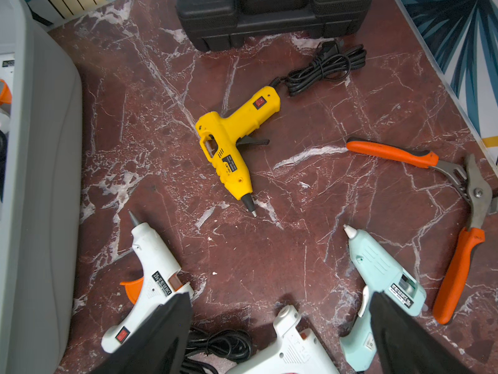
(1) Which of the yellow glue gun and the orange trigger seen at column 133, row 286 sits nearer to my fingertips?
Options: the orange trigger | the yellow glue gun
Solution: the yellow glue gun
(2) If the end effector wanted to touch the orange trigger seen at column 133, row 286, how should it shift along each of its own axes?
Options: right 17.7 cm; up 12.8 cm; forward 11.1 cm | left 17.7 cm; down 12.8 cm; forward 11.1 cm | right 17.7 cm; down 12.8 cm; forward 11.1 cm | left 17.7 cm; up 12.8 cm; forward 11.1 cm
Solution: left 17.7 cm; down 12.8 cm; forward 11.1 cm
